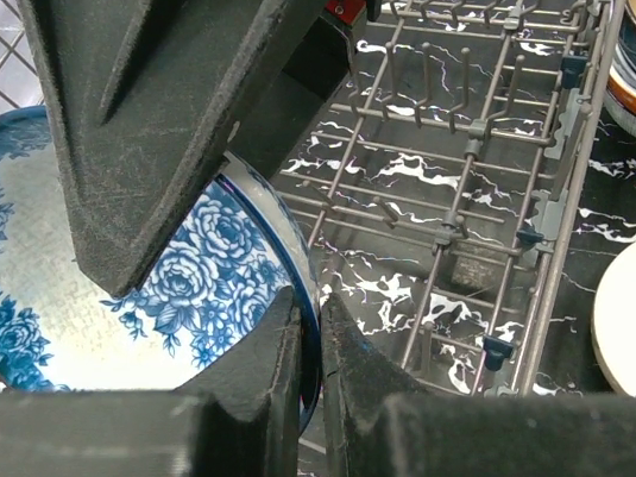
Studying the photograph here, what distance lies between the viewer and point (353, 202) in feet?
1.354

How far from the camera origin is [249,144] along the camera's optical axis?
0.518 feet

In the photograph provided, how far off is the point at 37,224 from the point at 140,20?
0.318ft

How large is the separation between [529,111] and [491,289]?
155 millimetres

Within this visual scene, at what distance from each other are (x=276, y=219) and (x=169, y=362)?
8.7cm

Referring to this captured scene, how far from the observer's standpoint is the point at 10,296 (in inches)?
6.68

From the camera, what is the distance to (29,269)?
0.171m

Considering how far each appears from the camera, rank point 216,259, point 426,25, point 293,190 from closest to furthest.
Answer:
1. point 216,259
2. point 293,190
3. point 426,25

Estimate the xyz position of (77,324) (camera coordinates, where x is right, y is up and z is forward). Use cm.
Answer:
(-8.5, -3.0, 18.2)

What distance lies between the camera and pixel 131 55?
0.326 feet

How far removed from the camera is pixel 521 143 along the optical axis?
39.8 cm

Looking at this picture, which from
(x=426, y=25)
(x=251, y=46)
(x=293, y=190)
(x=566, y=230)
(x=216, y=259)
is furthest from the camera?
(x=426, y=25)

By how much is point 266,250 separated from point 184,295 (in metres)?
0.040

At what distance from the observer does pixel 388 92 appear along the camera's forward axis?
45.2 cm

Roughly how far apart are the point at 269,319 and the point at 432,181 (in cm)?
31.1

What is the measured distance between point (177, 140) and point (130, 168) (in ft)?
0.039

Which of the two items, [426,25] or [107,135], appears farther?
[426,25]

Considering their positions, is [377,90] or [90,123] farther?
[377,90]

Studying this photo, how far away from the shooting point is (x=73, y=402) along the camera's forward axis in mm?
33

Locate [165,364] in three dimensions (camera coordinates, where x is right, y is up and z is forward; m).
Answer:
(-0.054, -0.045, 0.183)

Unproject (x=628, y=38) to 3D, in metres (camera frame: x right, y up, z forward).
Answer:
(0.170, 0.109, 0.277)

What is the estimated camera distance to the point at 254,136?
0.158m

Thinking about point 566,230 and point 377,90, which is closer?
point 566,230
